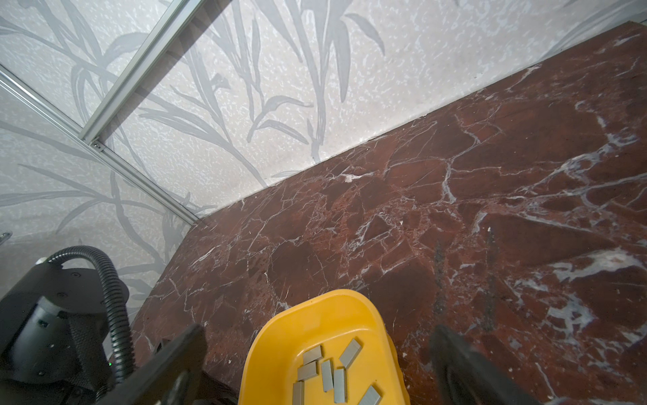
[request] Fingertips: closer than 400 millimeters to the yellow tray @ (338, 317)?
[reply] Yep.
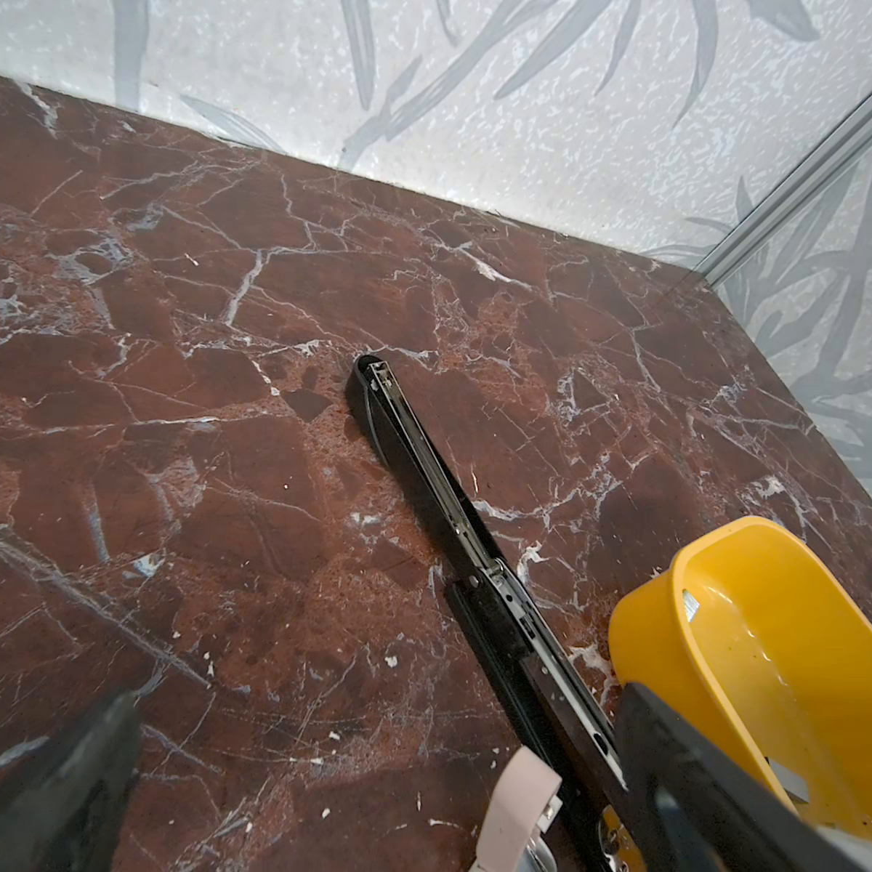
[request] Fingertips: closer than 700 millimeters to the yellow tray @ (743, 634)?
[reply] Yep.
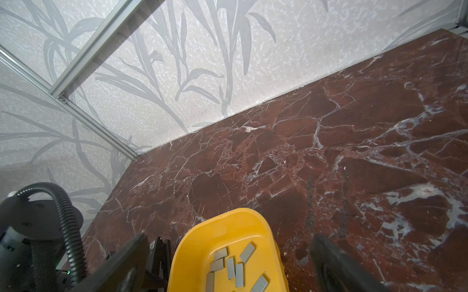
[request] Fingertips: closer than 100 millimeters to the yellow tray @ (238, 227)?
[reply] Nope.
